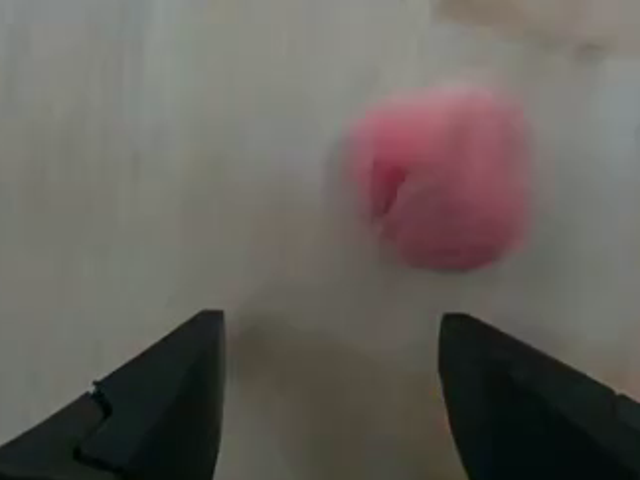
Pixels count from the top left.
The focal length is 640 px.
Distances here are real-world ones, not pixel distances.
Distance (pixel (469,467), pixel (240,392))	4 centimetres.
depth at pixel (273,315)	11 centimetres.
pixel (172,24) camera distance	11 centimetres.
